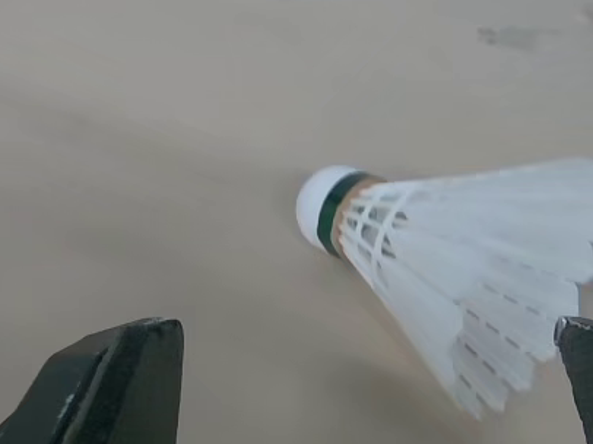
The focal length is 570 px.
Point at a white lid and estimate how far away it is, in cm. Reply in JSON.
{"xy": [317, 187], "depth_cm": 17.8}
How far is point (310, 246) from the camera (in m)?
0.191
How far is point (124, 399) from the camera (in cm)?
6.9
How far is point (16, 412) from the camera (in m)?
0.064
